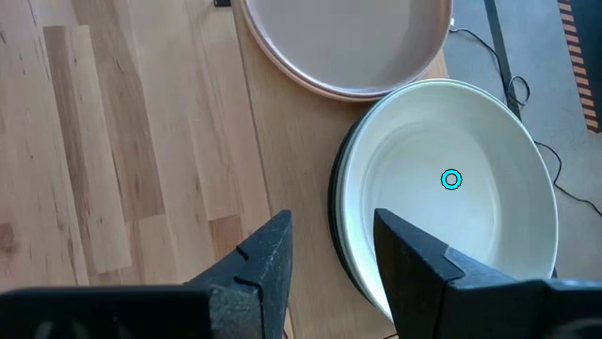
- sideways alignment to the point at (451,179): right by 11 cm
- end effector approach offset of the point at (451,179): 14 cm
